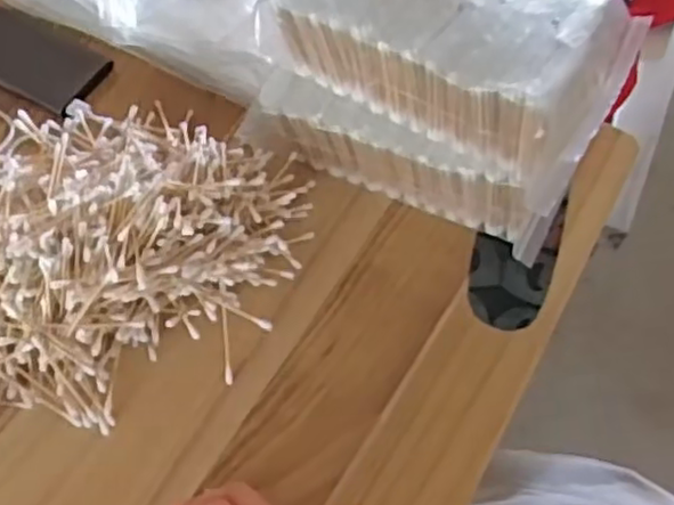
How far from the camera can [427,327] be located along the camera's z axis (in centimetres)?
54.4

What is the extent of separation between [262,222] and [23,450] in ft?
0.72

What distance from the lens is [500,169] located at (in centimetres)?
51.4

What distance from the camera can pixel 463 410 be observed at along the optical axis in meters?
0.52

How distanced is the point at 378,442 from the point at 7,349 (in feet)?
0.82

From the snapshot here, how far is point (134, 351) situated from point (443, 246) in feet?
0.77

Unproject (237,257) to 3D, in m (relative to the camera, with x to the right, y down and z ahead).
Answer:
(-0.068, 0.003, 0.526)

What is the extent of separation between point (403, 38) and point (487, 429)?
10.12 inches

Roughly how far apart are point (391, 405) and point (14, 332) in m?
0.25

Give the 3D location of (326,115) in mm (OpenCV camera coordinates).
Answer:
(-7, -98, 550)

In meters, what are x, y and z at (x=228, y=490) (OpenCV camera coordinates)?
(-0.062, 0.135, 0.441)

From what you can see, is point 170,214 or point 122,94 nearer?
point 170,214

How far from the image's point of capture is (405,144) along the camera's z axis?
1.761 feet

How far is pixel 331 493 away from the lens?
19.18 inches

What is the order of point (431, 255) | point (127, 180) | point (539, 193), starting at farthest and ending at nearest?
point (431, 255) > point (127, 180) > point (539, 193)

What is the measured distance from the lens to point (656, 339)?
1.07 meters

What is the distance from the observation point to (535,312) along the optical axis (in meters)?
0.55

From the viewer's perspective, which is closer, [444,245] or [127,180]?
[127,180]

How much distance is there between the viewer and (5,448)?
1.630 feet

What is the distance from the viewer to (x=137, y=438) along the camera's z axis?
1.654ft

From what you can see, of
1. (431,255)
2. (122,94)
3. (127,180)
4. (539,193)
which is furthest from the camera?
(122,94)

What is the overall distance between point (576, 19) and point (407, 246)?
0.644 ft
